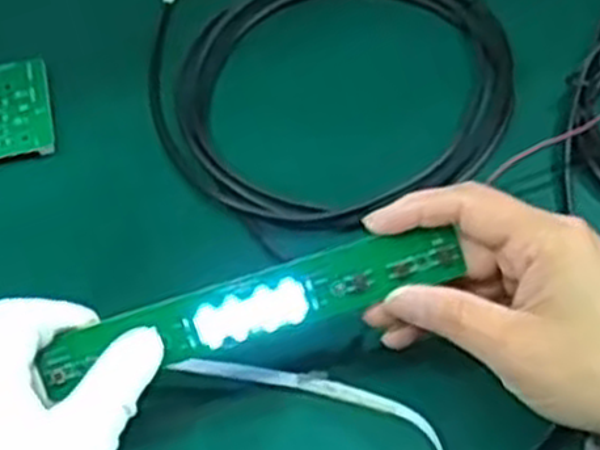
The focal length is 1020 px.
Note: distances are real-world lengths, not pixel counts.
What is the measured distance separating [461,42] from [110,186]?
201 mm

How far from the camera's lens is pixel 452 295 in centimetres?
40.7

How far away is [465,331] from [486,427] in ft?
0.211

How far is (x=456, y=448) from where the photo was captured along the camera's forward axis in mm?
441

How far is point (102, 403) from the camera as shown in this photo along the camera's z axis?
39.2cm

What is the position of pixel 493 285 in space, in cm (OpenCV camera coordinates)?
(8.0, 2.5, 42.6)

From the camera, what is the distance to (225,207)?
517 millimetres

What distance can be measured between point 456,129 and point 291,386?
0.547ft

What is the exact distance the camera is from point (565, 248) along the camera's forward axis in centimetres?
38.7

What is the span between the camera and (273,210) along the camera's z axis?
512mm

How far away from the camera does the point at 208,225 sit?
20.16 inches

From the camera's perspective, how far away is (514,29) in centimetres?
63.5

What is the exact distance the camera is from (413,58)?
1.846ft

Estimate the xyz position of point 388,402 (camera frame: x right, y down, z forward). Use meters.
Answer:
(0.039, 0.079, 0.455)

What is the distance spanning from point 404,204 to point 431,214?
1.2 cm

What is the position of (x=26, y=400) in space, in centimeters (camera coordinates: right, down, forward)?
(-10.5, 6.8, 38.5)

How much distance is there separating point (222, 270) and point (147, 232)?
0.045 m
